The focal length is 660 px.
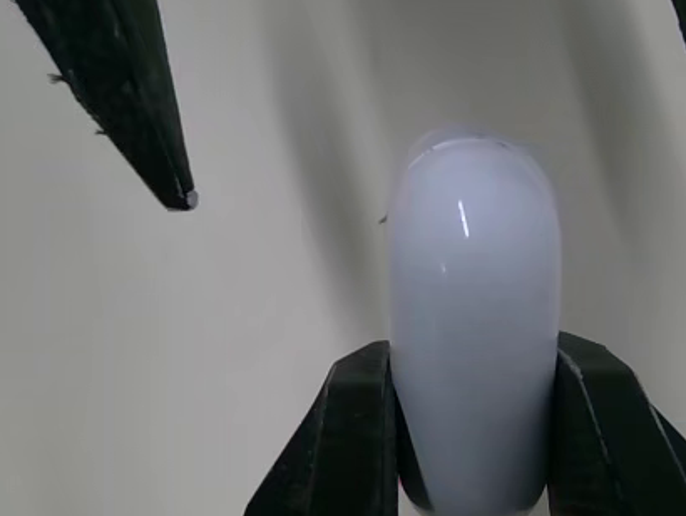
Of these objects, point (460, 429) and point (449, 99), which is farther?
point (449, 99)

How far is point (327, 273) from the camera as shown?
0.597ft

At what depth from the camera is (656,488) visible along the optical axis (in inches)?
2.34

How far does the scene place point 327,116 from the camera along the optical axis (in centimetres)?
18.6

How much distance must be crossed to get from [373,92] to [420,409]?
0.418ft

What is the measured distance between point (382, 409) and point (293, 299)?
0.11 meters

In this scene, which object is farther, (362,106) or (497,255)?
(362,106)

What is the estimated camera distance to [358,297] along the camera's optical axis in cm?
18.0

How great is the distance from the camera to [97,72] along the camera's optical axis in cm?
8.0

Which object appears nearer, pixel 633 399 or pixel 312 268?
pixel 633 399

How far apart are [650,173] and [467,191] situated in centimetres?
12.9

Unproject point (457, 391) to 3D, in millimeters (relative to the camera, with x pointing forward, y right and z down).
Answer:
(73, 13, 15)

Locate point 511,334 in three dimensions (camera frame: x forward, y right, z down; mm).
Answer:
(72, 19, 9)

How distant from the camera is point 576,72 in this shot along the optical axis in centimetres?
18.2

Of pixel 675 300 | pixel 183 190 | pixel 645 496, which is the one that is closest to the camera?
pixel 645 496

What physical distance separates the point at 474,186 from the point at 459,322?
15mm

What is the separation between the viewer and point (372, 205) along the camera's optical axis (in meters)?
0.18

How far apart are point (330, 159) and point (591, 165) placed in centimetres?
7.3

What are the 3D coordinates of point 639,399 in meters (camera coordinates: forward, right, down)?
(0.067, 0.032, 0.015)

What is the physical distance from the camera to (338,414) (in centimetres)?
7.0

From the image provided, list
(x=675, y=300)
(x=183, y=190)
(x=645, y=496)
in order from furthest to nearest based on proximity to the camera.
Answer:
(x=675, y=300) > (x=183, y=190) > (x=645, y=496)

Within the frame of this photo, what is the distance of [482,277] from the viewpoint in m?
0.07
